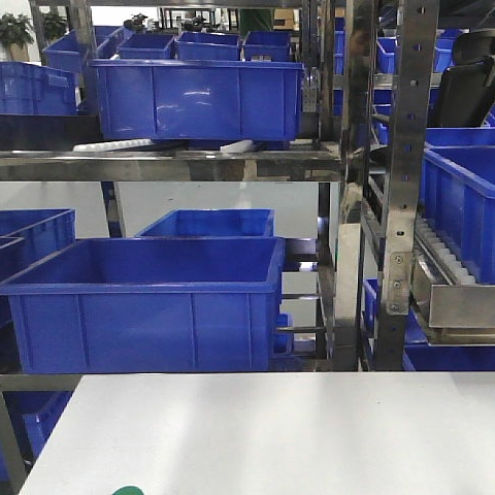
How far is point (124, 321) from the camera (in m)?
0.897
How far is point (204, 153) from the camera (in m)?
0.792
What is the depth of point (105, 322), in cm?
90.2
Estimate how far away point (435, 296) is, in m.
0.759
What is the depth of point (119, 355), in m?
0.916
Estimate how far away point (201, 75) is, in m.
1.136
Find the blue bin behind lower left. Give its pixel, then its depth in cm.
(204, 222), 161.2 cm
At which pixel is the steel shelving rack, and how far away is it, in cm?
(443, 312), 77.0 cm
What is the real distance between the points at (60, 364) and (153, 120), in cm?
56.7
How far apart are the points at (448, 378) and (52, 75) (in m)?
1.163
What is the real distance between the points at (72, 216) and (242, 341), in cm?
98.6
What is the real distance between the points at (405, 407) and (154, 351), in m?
0.451
